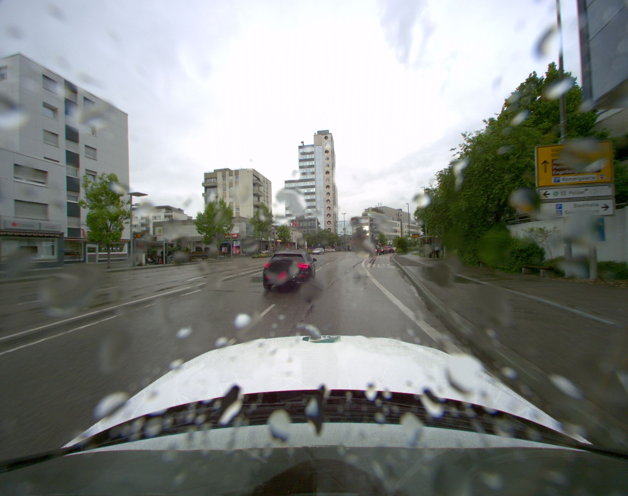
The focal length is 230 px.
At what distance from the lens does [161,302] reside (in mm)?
6363

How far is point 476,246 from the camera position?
16465 millimetres

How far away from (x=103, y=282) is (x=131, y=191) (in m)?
11.6

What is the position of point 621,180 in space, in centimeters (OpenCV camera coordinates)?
(1886, -405, 1464)

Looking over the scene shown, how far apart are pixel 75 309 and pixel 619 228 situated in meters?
17.6

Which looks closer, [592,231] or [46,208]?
[592,231]

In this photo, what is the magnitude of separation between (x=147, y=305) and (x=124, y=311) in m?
0.51

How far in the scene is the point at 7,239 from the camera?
17919 millimetres

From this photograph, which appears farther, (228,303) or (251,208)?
(251,208)

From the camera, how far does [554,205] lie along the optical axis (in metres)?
9.01

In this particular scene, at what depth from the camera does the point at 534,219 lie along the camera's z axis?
30.5ft

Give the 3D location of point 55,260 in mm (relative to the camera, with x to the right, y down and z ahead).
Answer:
(-22686, 1188, 20301)

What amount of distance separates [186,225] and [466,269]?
51670 millimetres

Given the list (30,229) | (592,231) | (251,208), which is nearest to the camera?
(592,231)

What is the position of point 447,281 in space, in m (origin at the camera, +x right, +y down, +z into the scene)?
(5.36, 1.41, 9.75)

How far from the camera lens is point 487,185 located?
15724 millimetres

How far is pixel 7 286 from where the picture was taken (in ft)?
31.1

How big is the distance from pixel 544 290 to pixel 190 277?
1454 centimetres

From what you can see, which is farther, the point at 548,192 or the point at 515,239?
the point at 515,239

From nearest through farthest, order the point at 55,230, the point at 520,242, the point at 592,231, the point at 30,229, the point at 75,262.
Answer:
the point at 592,231 < the point at 520,242 < the point at 30,229 < the point at 55,230 < the point at 75,262

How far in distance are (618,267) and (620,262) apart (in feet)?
1.78

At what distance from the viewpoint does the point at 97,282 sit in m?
10.5

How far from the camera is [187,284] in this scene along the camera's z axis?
9.93m
